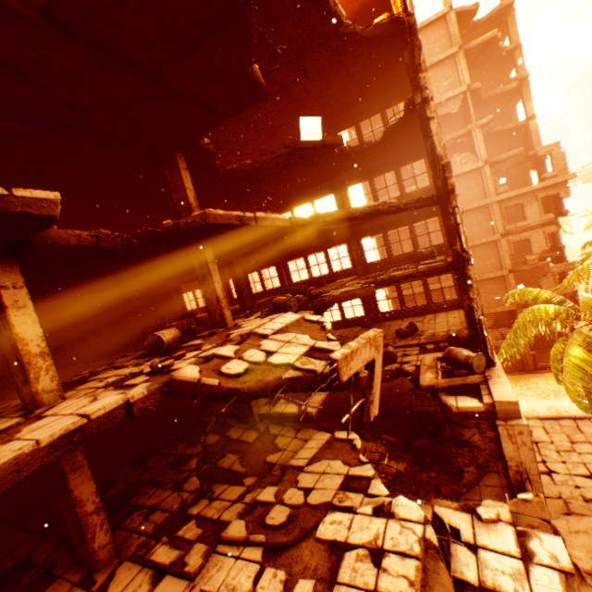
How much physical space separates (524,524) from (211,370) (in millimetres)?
5500

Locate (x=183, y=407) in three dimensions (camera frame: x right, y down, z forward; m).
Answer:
(-4.66, 4.62, 12.27)

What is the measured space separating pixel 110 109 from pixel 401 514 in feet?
32.0

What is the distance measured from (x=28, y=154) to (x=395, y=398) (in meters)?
15.8

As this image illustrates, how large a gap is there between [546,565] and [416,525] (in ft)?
5.23

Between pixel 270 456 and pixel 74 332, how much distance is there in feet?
33.3

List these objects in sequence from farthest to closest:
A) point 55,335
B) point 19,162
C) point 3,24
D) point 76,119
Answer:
point 55,335 > point 19,162 > point 76,119 > point 3,24

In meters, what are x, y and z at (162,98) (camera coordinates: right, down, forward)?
(-3.03, -4.48, 6.71)

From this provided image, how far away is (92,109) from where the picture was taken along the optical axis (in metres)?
6.36

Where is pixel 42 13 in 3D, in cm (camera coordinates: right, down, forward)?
(-378, -421, 441)

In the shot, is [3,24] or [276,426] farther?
[276,426]

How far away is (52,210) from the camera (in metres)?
4.02

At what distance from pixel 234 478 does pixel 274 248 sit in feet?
35.2

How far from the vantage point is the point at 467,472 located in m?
8.44

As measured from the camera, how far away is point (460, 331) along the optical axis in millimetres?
10641

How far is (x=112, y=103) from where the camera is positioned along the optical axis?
6.34 meters

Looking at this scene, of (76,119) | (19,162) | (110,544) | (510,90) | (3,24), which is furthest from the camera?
(510,90)

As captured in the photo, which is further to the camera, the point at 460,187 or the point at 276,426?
the point at 460,187

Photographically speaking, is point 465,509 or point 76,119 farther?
point 76,119

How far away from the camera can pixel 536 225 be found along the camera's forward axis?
79.2ft

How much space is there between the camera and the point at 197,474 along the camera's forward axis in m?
7.74

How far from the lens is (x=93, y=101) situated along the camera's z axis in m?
6.17

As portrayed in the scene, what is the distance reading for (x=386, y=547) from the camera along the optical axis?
4.29 meters
